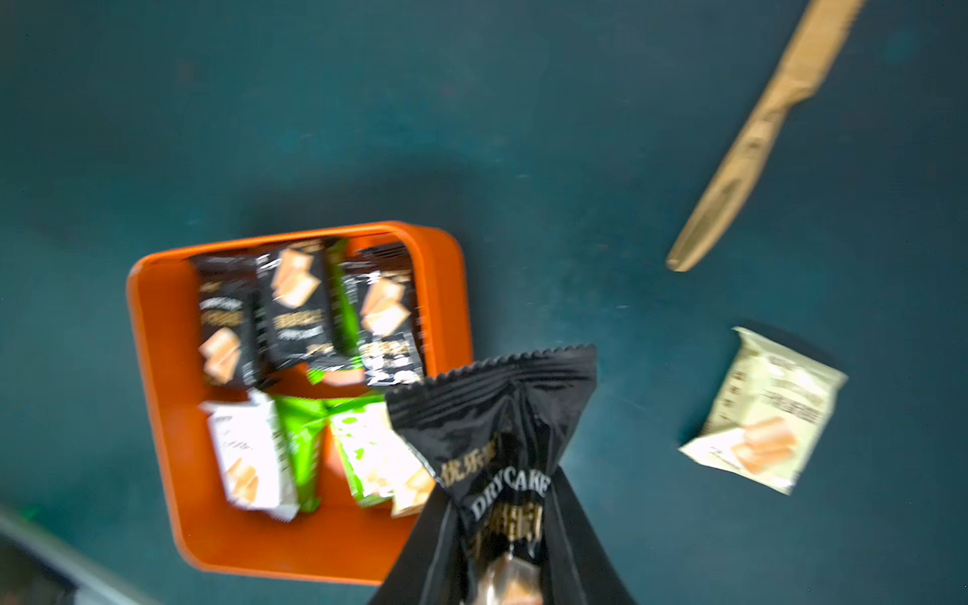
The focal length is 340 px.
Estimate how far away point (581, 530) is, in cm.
6.1
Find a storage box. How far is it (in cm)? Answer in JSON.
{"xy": [341, 543], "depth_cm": 22.0}
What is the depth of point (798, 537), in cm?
20.1
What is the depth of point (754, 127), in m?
0.186
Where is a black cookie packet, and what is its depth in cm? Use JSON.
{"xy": [230, 349], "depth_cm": 22.0}
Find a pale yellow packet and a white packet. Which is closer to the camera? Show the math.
Pale yellow packet: pixel (774, 402), depth ≈ 18.2 cm
White packet: pixel (243, 425), depth ≈ 22.4 cm
Compare the depths: 18.2 < 22.4
Closer: pale yellow packet
